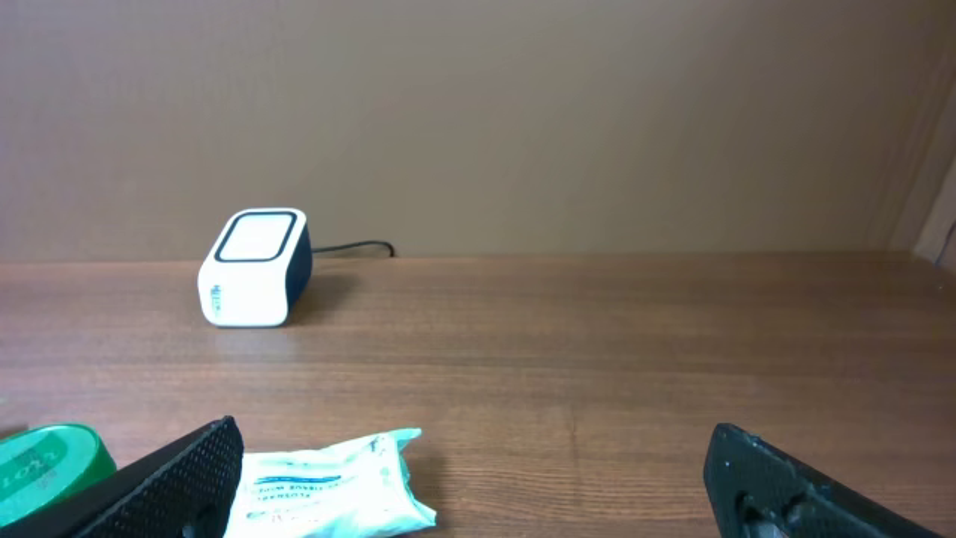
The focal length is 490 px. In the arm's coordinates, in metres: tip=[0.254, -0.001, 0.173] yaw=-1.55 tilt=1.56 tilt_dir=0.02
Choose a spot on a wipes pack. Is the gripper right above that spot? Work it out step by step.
Wipes pack: pixel (330, 492)
Spot straight below the gripper: below the picture
Gap right in the picture ≈ -0.085 m
Gap up in the picture ≈ 0.120 m
Picture right, in the arm's axes = (cos(yaw), sin(yaw)) = (cos(-1.55), sin(-1.55)) = (0.021, -1.000)
Picture up, in the arm's axes = (-sin(yaw), cos(yaw)) = (1.000, 0.021)
Move = gap right × picture right + gap up × picture up = -0.085 × (0.021, -1.000) + 0.120 × (1.000, 0.021) = (0.118, 0.088) m
Goal = tip + move = (0.254, -0.001) + (0.118, 0.088) = (0.372, 0.087) m
Length of the move = √(0.118² + 0.088²) = 0.147 m
Lined up (within 0.02 m)? 0.147 ≥ 0.02, so no
